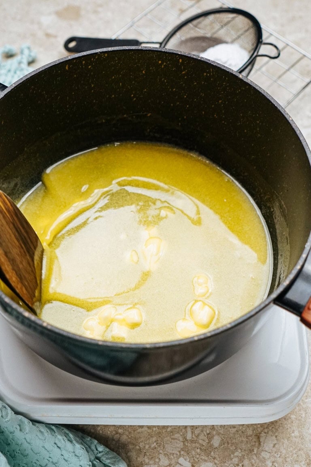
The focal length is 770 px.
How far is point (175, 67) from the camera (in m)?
0.761
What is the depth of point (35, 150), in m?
0.811
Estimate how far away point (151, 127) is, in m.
0.843
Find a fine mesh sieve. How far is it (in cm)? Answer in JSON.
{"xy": [200, 36], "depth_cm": 92.7}
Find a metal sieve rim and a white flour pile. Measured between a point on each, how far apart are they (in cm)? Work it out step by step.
Metal sieve rim: pixel (216, 11), depth ≈ 92.5 cm
White flour pile: pixel (227, 55), depth ≈ 89.2 cm
Gap in the image plane ≈ 6.0 cm
Depth gap = 92.5 - 89.2 = 3.3 cm
Distance = sqrt(gap in the image plane^2 + depth gap^2) = sqrt(6.0^2 + 3.3^2) = 6.8 cm
